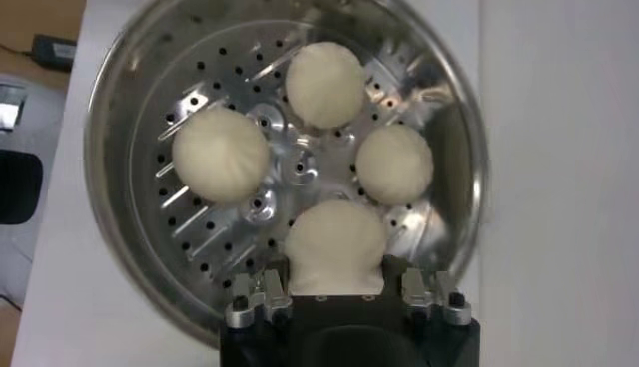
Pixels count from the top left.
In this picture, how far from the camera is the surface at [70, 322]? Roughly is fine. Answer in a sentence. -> The surface at [70, 322] sits about 36 centimetres away.
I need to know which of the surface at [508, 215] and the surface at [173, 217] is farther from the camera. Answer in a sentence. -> The surface at [508, 215] is the farther one.
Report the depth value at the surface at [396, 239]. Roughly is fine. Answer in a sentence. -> The camera is 30 centimetres from the surface at [396, 239].
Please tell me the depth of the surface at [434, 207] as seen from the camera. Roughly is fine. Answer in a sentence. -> It's about 30 centimetres away.
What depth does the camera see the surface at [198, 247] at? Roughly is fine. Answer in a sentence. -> I'd say 27 centimetres.
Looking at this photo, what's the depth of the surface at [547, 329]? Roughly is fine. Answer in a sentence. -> I'd say 41 centimetres.
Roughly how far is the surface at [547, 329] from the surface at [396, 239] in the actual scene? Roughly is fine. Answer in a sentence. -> It's about 27 centimetres.
